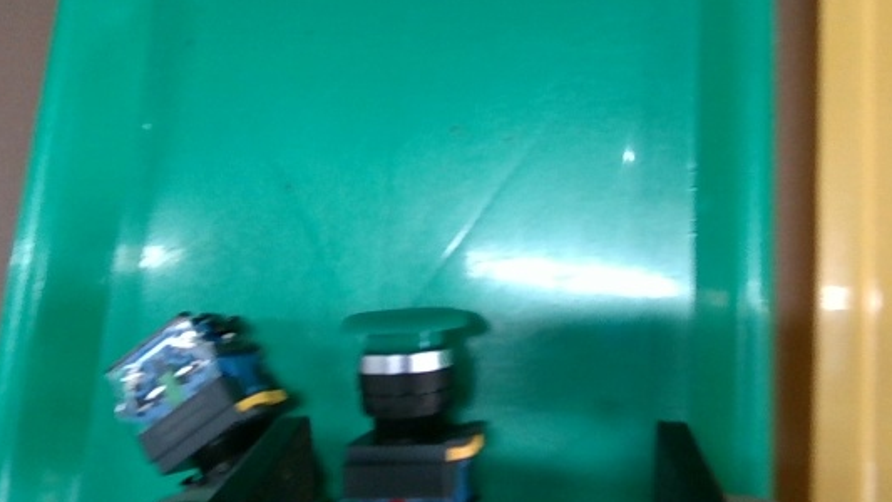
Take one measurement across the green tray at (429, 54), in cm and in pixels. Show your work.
Real span ≈ 24.8 cm
Opposite edges: (17, 229), (772, 229)
Span in the image = 772 - 17 = 755 px
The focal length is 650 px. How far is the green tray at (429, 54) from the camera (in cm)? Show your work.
Depth = focal length * real span / span in the image = 650 * 24.8 / 755 = 21.4 cm
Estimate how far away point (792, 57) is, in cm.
21.7
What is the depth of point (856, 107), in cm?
18.3
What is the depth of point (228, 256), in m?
0.234
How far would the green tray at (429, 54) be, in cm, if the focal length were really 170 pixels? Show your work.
Depth = focal length * real span / span in the image = 170 * 24.8 / 755 = 5.6 cm
